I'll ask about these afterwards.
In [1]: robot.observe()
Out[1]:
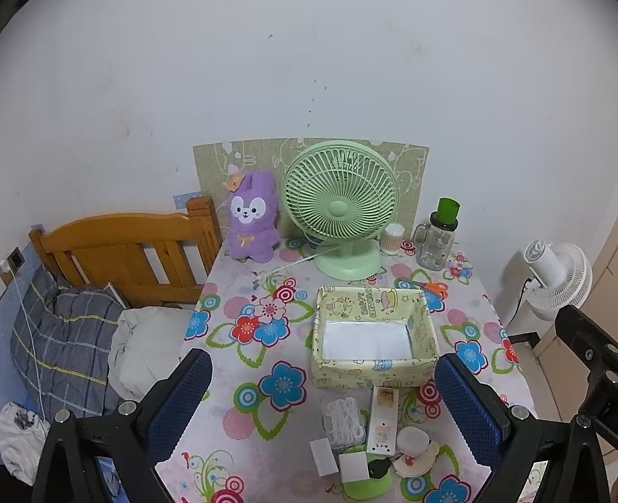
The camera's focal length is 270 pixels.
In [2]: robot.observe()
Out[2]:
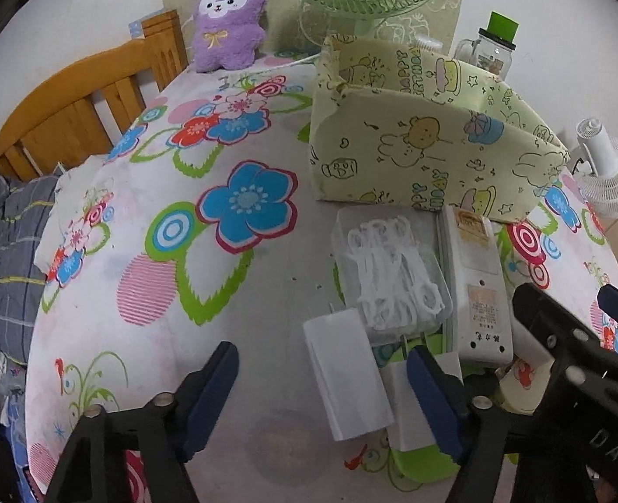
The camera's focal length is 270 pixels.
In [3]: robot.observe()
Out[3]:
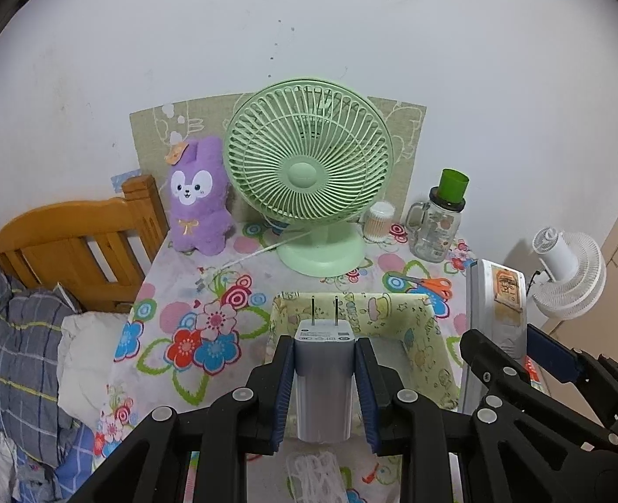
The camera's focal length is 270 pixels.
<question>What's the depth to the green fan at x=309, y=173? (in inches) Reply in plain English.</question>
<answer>Looks like 12.0 in.</answer>
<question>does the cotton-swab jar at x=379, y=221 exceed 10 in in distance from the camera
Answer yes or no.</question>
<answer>yes</answer>
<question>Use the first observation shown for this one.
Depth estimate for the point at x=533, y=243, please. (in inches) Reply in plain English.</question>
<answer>Its depth is about 25.6 in.</answer>
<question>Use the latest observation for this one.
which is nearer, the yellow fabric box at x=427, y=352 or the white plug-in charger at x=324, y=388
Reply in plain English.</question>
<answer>The white plug-in charger, by the look of it.</answer>
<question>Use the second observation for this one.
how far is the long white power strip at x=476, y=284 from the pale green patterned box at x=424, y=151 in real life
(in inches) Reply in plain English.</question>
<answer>I get 3.5 in.</answer>
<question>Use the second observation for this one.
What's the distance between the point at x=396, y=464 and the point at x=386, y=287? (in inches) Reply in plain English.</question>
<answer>The distance is about 4.3 in.</answer>
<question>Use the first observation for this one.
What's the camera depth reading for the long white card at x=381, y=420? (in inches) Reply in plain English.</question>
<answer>Maybe 13.5 in.</answer>
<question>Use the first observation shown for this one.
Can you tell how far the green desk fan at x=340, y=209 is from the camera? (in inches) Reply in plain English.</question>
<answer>The green desk fan at x=340, y=209 sits about 18.5 in away.</answer>
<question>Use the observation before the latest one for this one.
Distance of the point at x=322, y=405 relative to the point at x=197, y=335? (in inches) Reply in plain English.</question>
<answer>Roughly 3.5 in in a straight line.</answer>
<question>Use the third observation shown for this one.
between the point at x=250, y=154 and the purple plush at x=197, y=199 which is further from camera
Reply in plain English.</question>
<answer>It's the purple plush at x=197, y=199.</answer>
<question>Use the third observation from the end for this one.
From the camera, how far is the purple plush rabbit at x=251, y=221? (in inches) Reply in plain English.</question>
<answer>About 25.0 in.</answer>
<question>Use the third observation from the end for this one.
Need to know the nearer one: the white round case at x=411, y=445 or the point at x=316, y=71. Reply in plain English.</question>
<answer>The white round case at x=411, y=445 is the nearer one.</answer>
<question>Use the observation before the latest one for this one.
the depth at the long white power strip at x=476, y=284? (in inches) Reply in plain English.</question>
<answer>Estimated at 5.8 in.</answer>
